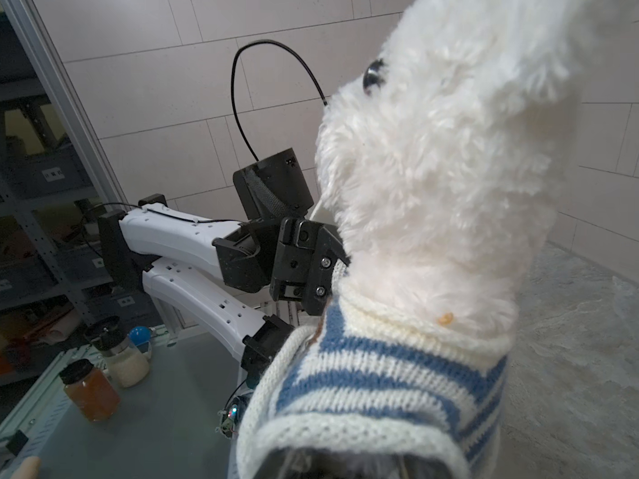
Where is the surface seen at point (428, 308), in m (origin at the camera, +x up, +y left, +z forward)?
(-0.020, -0.034, 0.090)

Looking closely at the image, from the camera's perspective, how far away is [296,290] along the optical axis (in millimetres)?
258

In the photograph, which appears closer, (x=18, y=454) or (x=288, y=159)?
(x=288, y=159)

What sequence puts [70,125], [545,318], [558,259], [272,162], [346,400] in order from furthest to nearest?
[558,259] > [70,125] > [545,318] > [272,162] > [346,400]

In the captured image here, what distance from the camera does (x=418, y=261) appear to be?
100 mm

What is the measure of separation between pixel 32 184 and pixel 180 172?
1.450 meters

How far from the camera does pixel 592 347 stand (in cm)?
47.5

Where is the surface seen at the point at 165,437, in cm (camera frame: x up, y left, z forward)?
(-31.0, 25.3, 51.5)

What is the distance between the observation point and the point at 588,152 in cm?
66.6

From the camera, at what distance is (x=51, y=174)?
162.0 centimetres

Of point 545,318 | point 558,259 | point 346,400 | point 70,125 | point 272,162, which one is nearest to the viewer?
point 346,400

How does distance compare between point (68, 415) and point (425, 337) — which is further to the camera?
point (68, 415)

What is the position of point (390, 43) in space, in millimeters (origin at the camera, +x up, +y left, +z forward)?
(66, -26, 112)

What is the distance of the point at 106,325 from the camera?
24.05 inches

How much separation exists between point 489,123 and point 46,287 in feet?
7.783

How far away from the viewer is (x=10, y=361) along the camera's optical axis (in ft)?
6.383

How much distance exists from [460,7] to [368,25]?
65.5cm

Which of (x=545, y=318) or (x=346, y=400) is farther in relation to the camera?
(x=545, y=318)

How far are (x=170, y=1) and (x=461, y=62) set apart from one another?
26.64 inches

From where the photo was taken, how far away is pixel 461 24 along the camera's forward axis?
86 mm

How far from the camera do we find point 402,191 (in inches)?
3.94

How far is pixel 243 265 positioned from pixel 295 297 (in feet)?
0.363

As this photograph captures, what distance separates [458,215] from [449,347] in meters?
0.038
